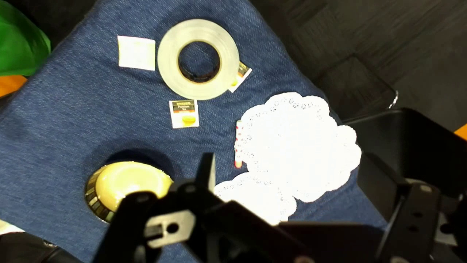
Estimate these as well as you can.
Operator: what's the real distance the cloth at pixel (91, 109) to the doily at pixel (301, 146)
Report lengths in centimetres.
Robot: 48.2 centimetres.
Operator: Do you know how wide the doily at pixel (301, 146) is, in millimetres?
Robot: 246 millimetres.
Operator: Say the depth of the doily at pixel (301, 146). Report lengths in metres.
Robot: 0.672 metres.
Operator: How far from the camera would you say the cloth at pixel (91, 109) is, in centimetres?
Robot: 53.9 centimetres.
